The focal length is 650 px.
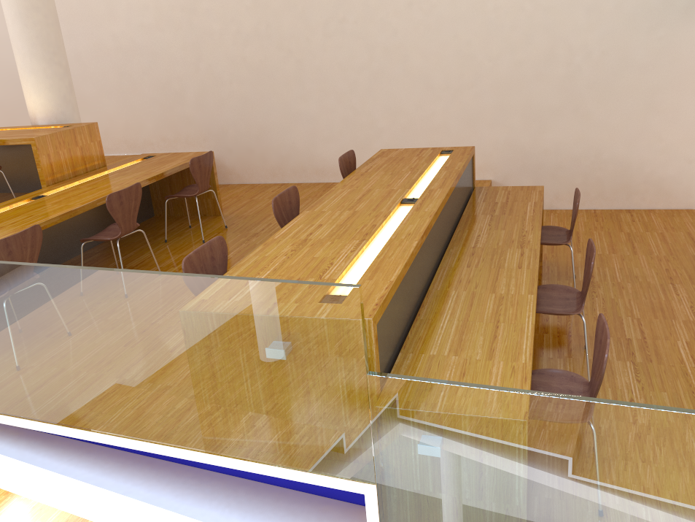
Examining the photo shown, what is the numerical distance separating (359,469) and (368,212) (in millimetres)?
1573

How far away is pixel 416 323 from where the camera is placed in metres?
2.89

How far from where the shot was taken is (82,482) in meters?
2.88

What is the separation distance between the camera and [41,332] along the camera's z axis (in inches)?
107

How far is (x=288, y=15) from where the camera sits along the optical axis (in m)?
6.56

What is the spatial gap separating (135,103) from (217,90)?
42.2 inches

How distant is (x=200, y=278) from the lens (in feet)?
7.55

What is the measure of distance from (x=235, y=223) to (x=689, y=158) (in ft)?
13.8

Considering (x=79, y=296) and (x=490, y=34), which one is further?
(x=490, y=34)

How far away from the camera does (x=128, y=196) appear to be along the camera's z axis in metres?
4.29

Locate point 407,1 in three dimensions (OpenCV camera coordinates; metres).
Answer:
(0.57, -2.48, 6.19)

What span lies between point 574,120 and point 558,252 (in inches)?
61.1

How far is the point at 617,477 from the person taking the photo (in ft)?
6.48

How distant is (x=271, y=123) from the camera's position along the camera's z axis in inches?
276

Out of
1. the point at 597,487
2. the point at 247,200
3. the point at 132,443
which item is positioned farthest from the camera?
the point at 247,200

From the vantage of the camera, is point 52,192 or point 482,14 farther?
point 482,14

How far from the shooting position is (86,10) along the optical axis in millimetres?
7186

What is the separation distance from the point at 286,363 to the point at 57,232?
11.5 ft

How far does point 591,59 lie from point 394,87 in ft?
6.09

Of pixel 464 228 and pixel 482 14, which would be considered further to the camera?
pixel 482 14

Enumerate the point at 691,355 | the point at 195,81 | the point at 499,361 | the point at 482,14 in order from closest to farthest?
the point at 499,361 < the point at 691,355 < the point at 482,14 < the point at 195,81

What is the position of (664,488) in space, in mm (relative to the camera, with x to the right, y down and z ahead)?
(946, 679, 1932)

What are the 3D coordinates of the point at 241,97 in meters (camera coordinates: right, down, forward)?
(-1.16, -1.77, 7.02)
